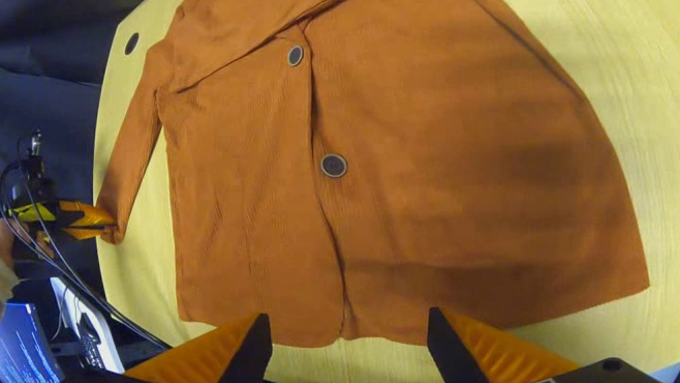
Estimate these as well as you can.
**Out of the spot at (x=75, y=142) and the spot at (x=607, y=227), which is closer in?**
spot at (x=607, y=227)

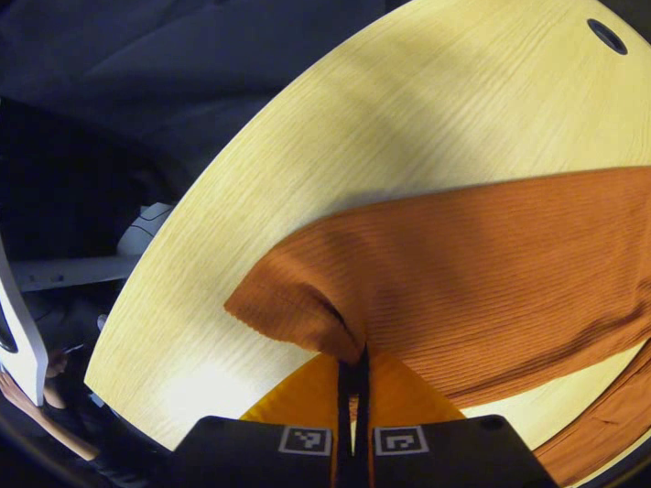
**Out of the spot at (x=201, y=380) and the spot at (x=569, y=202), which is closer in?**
spot at (x=569, y=202)

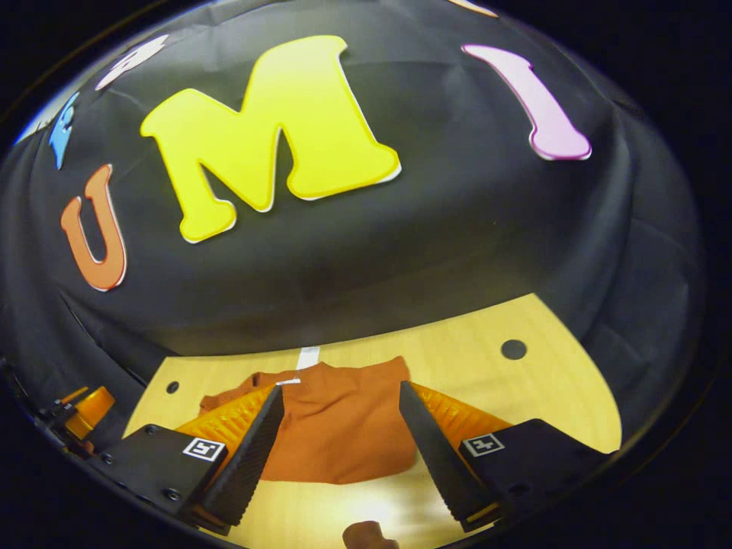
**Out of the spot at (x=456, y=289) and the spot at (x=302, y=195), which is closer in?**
spot at (x=302, y=195)

